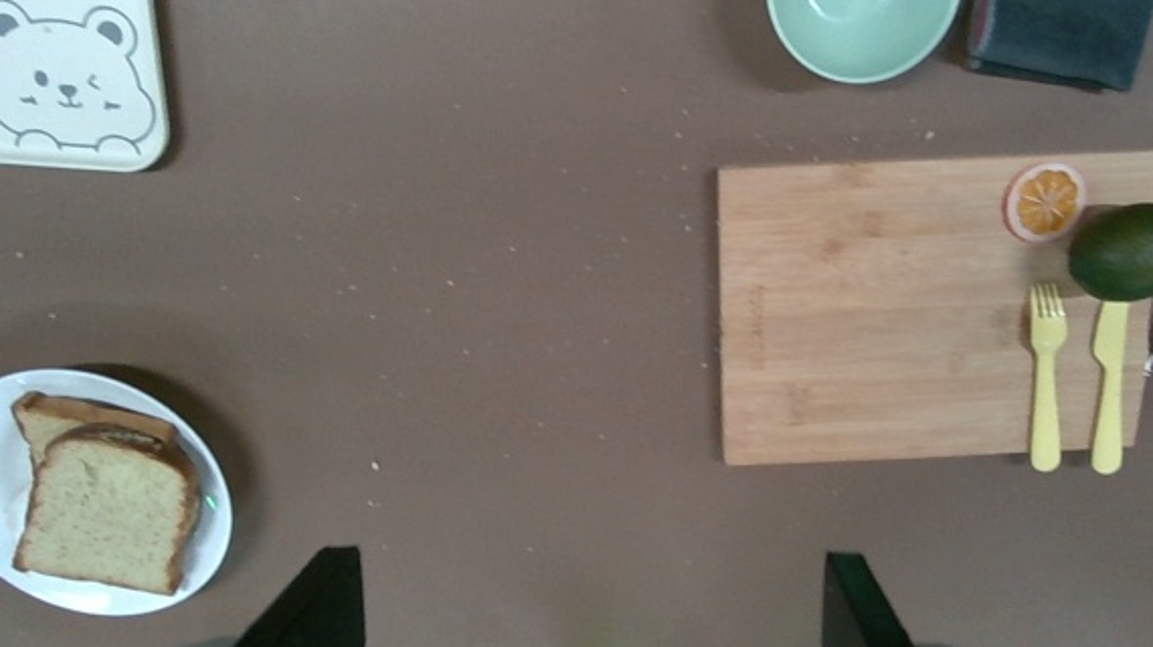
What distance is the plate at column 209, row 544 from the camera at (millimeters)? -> 633 mm
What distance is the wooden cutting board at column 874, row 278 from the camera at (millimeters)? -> 575 mm
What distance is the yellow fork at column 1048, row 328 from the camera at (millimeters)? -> 574 mm
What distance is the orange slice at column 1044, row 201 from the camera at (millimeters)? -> 553 mm
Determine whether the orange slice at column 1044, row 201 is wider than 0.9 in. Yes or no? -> yes
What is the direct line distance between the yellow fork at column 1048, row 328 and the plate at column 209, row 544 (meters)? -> 0.680 m
